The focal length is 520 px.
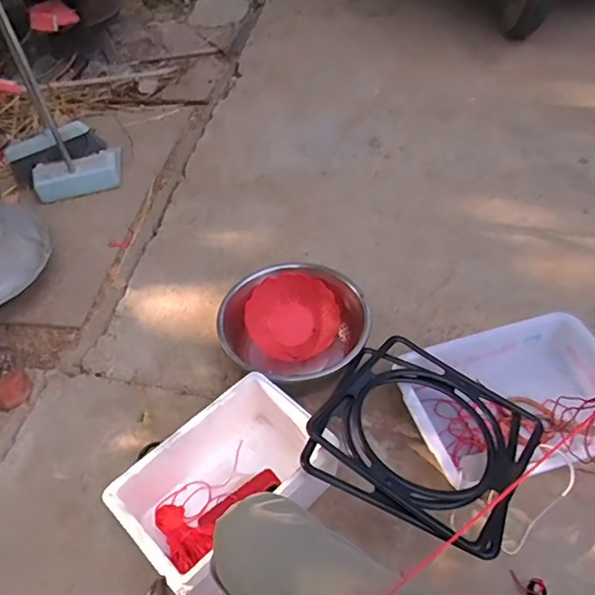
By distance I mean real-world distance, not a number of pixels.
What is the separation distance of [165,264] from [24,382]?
46.0 cm

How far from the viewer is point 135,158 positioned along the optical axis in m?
1.846

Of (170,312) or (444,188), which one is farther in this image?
(444,188)

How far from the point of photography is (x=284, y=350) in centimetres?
117.2

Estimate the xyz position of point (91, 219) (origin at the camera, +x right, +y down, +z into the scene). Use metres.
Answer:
(-0.615, -0.231, 1.562)

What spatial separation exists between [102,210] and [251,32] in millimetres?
1356

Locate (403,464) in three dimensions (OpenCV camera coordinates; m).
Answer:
(0.205, 0.323, 0.993)

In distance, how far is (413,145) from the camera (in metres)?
1.664

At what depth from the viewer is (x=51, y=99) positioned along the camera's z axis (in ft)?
6.761

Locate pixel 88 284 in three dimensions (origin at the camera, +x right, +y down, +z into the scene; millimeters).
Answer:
(-565, -35, 1405)

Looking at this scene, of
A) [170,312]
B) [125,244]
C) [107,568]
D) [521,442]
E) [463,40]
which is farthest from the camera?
[463,40]

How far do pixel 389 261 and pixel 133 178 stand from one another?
0.934m

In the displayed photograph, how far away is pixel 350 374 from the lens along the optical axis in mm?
989

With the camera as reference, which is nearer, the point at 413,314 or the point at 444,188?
the point at 413,314

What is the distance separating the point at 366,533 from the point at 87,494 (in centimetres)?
52.9

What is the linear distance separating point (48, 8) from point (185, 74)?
0.554m

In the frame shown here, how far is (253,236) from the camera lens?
58.14 inches

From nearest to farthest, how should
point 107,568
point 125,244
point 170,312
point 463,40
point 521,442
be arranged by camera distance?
point 107,568 < point 521,442 < point 170,312 < point 125,244 < point 463,40

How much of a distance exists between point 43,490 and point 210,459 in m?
0.319

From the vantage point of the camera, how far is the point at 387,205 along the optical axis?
155.9cm

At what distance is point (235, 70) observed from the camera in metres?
2.234

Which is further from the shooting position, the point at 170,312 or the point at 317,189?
the point at 317,189

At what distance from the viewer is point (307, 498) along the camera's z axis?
0.837m
